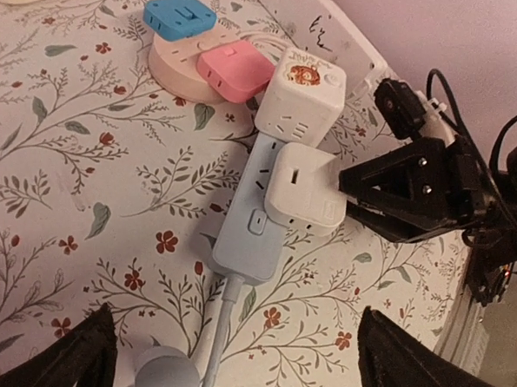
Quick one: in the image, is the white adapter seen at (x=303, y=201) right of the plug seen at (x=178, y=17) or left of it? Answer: Right
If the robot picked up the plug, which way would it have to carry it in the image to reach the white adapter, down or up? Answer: Down
